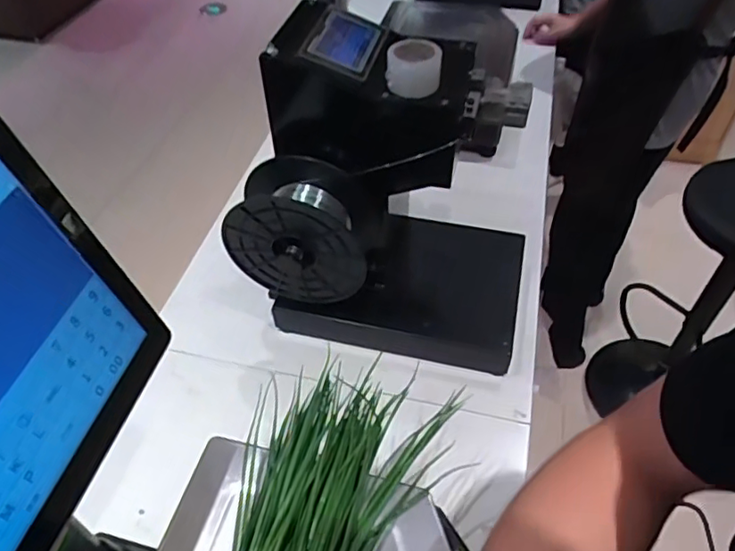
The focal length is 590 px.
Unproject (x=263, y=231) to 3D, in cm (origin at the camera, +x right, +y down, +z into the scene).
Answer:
(-13.2, -5.6, 74.4)

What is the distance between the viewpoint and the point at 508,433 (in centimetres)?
80.8

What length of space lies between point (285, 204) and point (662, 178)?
6.275 feet

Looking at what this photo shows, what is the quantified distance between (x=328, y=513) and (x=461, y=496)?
0.868 feet

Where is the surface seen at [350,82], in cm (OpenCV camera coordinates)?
(-1.9, -22.1, 66.9)

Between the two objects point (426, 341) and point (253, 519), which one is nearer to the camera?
point (253, 519)

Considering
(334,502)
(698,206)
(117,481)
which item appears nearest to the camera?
(334,502)

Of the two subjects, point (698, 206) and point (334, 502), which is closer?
point (334, 502)

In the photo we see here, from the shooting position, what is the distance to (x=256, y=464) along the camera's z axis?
62.7 cm

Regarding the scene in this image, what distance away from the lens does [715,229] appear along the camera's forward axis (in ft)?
3.981

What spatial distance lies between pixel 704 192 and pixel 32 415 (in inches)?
50.41

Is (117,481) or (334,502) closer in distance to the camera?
(334,502)

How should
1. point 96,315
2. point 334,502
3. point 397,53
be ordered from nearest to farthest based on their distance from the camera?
1. point 96,315
2. point 334,502
3. point 397,53

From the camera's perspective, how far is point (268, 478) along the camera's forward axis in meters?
0.589

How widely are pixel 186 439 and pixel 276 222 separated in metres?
0.330

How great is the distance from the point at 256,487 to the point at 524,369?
1.494 feet

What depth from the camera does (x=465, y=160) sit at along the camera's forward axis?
1.214 m

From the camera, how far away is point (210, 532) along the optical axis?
557 mm

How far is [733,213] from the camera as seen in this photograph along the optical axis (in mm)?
1228

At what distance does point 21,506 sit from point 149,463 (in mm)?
404

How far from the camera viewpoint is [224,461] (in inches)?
24.74

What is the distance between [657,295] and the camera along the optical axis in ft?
5.171

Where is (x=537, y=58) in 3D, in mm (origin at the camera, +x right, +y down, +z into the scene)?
(484, -618, 1666)
